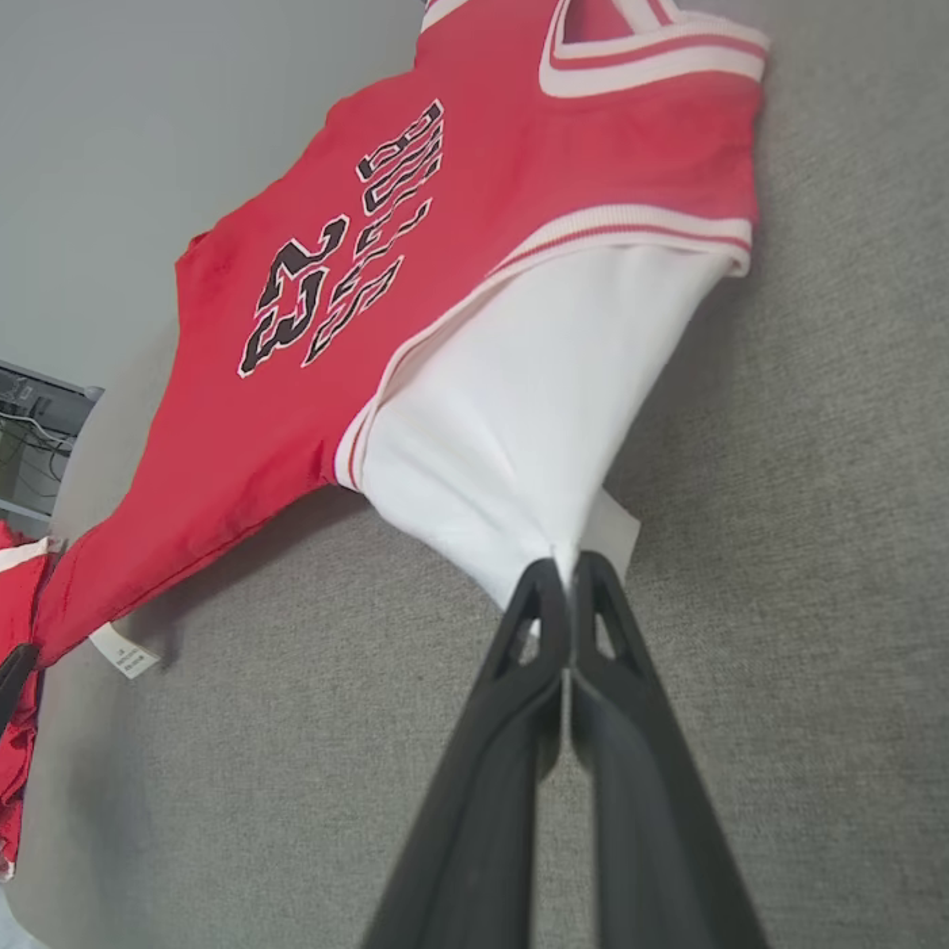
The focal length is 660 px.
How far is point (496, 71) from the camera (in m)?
0.258
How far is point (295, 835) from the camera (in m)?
0.243
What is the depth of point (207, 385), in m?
0.355
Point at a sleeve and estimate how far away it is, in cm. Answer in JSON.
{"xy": [519, 436], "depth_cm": 14.1}
